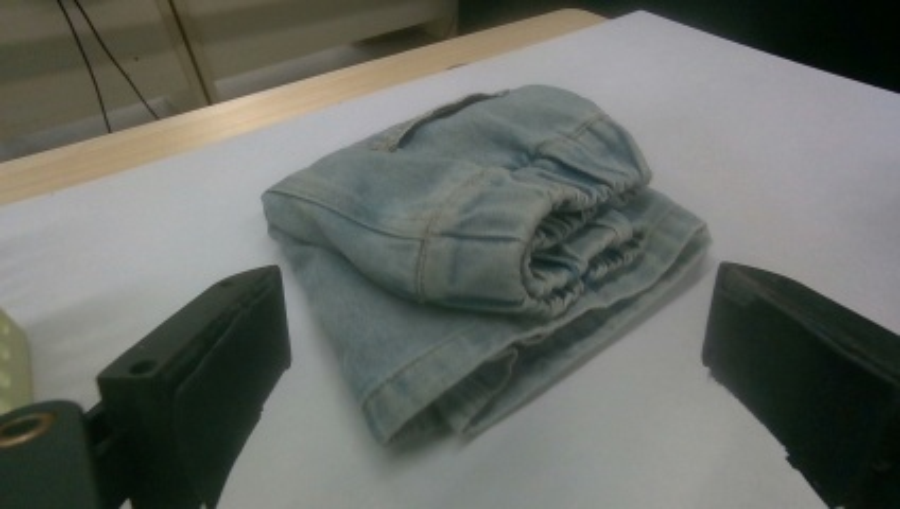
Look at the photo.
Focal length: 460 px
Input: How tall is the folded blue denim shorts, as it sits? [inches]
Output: approximately 2.6 inches
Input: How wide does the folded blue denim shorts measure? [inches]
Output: approximately 6.9 inches
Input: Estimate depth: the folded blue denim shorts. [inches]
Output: approximately 7.0 inches
